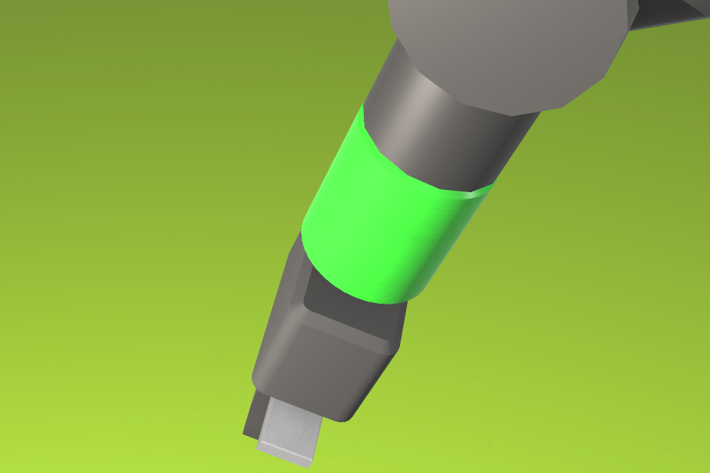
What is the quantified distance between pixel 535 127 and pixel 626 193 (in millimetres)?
290

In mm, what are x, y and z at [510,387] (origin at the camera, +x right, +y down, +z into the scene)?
(246, 239, 1687)

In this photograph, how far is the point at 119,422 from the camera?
159.3 cm

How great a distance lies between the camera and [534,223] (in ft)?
6.727

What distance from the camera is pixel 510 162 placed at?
7.298 feet

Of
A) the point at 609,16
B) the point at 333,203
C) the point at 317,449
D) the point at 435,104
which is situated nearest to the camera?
the point at 609,16

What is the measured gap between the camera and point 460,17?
275 millimetres

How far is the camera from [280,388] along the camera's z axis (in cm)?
37.8

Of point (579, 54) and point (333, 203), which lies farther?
point (333, 203)

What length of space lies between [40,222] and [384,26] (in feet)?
3.654

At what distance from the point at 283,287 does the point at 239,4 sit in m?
2.486

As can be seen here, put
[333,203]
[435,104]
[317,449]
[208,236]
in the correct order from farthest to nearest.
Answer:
[208,236] → [317,449] → [333,203] → [435,104]

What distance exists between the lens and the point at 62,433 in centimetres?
157.0

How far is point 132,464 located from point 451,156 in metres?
1.311

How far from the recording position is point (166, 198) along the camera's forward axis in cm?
206.6

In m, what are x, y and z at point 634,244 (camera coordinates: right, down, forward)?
(0.526, 0.016, 2.008)

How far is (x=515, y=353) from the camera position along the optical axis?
5.746 feet

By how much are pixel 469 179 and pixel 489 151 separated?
0.012 m

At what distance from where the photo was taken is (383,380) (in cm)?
168.7

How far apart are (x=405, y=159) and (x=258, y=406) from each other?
0.160 m

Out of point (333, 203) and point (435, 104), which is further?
point (333, 203)

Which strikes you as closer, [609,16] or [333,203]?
[609,16]

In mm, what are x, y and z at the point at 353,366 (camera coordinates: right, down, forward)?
(0, 44, 363)
